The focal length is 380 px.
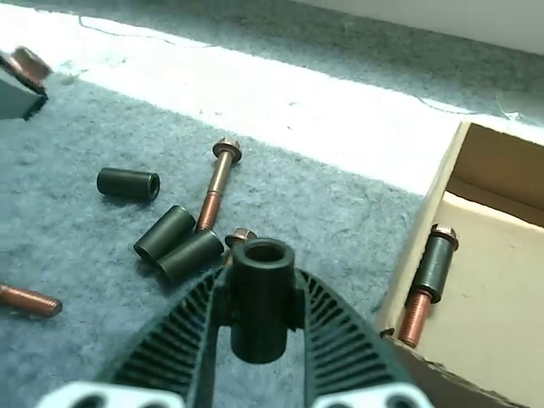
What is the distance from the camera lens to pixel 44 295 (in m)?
0.20

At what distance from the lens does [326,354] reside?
8.8 cm

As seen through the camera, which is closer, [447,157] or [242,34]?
[447,157]

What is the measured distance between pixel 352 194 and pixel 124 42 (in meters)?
0.27

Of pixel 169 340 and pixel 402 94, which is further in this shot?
pixel 402 94

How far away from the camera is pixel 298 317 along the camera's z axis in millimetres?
115

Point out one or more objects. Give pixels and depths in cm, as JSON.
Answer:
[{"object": "black sleeve", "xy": [258, 297], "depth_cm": 11.3}]

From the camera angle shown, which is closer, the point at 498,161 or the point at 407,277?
the point at 407,277

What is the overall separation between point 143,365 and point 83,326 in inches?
5.53

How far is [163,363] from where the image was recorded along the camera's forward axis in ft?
0.27

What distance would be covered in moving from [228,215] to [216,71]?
0.531 ft

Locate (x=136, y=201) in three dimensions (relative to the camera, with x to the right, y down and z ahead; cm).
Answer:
(-9.5, -0.2, 25.0)

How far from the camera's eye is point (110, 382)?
0.07 m

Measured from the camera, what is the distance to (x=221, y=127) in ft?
0.98

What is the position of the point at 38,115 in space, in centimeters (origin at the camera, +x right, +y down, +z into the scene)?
(-18.9, -6.9, 29.8)

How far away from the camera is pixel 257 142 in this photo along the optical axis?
11.43 inches

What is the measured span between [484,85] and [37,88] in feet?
1.14

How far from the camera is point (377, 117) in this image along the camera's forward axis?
1.031 feet
